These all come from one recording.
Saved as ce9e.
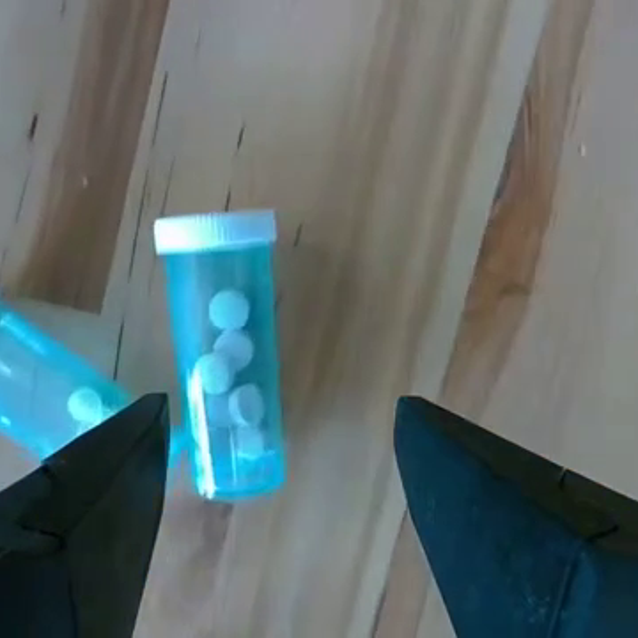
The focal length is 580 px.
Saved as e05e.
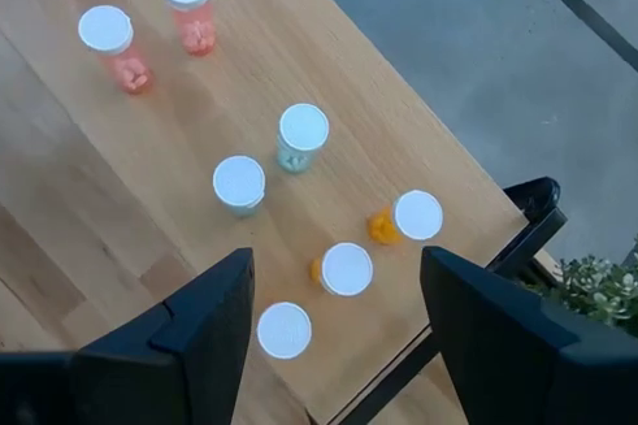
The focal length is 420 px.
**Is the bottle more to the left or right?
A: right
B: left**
B

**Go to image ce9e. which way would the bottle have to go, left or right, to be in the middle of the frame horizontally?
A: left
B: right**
B

